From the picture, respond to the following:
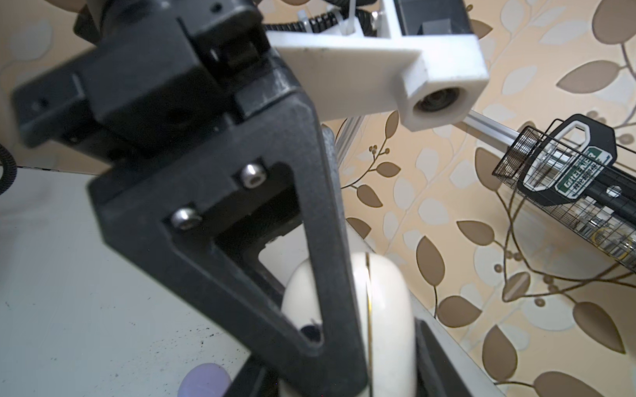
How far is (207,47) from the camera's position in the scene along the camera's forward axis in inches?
2.73

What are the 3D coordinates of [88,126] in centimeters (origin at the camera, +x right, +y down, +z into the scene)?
(-5.8, -1.8, 7.3)

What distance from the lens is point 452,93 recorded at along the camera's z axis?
103mm

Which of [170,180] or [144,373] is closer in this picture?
[170,180]

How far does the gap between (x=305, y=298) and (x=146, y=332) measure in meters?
0.336

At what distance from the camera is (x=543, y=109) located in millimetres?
494

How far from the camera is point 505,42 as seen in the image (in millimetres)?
552

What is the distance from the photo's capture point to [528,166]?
39.0cm

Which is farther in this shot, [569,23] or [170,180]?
[569,23]

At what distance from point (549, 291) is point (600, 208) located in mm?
226

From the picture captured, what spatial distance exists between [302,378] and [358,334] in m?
0.018

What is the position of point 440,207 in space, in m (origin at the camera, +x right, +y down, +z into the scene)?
(0.315, 0.020, 0.638)

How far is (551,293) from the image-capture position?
0.471 m

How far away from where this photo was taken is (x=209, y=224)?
84 mm

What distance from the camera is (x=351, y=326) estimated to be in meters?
0.073

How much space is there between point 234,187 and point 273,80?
32 millimetres

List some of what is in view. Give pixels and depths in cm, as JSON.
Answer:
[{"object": "black socket rail", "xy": [624, 201], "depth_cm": 30.5}]

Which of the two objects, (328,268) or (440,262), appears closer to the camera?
(328,268)
